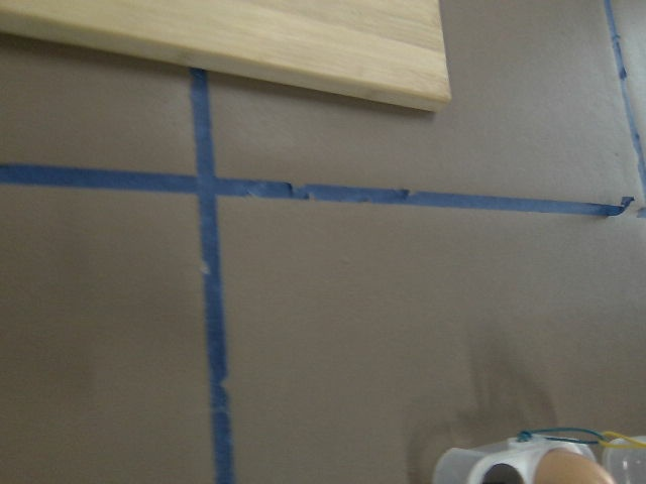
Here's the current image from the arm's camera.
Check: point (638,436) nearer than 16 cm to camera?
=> no
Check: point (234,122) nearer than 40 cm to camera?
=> yes
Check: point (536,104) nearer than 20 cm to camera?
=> no
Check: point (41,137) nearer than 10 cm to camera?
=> no
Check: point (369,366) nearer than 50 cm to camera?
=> yes
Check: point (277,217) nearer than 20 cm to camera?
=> no
